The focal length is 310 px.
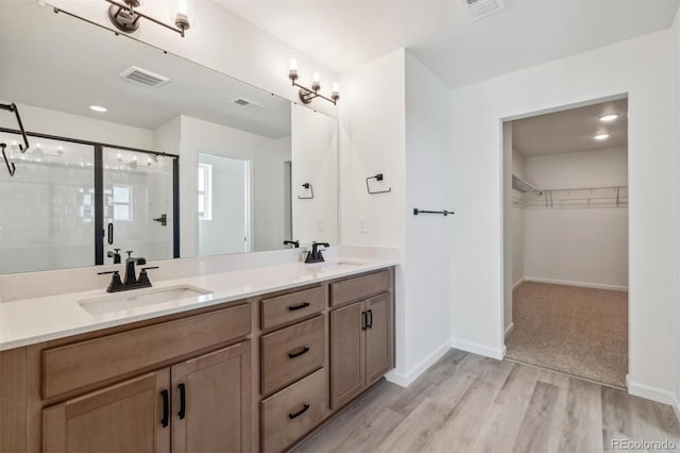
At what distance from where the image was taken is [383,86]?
2.44 meters

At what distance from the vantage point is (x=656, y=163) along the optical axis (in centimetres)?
209

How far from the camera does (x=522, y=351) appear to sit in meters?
2.85

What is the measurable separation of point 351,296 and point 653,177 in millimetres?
2190

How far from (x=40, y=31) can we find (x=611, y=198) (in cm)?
716

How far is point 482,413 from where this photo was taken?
6.46 ft

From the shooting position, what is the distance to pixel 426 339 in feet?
8.54

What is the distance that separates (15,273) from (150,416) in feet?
2.65

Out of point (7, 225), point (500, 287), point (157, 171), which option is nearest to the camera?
point (7, 225)

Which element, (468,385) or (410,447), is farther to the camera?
(468,385)

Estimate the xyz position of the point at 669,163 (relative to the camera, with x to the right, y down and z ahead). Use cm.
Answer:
(216, -41, 204)

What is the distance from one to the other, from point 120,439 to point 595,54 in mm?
3548

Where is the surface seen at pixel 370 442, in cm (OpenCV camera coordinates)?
(17, 118, 170)

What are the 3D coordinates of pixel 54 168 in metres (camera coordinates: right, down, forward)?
(-1.22, -0.25, 1.33)

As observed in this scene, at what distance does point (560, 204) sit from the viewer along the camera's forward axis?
19.0ft

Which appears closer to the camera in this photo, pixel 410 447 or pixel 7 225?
pixel 7 225

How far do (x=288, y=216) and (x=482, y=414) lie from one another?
1.85 meters

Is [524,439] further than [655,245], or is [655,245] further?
[655,245]

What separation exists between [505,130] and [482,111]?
1.39ft

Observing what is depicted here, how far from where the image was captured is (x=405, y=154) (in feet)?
7.61

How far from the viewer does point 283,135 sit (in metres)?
2.29

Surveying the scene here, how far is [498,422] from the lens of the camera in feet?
6.15

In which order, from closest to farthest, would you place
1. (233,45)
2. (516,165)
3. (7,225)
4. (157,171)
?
(7,225), (157,171), (233,45), (516,165)
